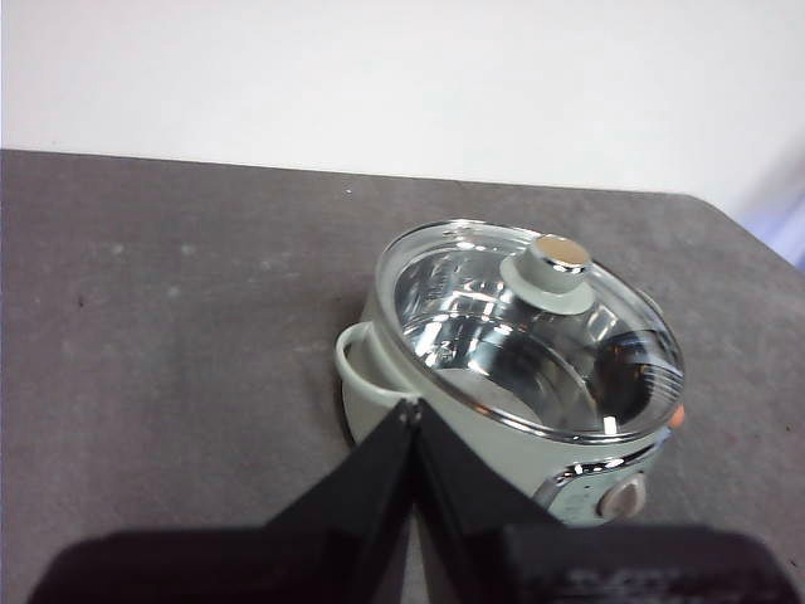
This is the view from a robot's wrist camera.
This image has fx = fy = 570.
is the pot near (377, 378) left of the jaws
yes
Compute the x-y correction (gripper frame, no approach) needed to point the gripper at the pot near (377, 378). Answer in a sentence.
The gripper should go 0.9 in left and 4.3 in down.
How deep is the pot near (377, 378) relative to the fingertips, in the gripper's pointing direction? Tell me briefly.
Close to 8.8 in.
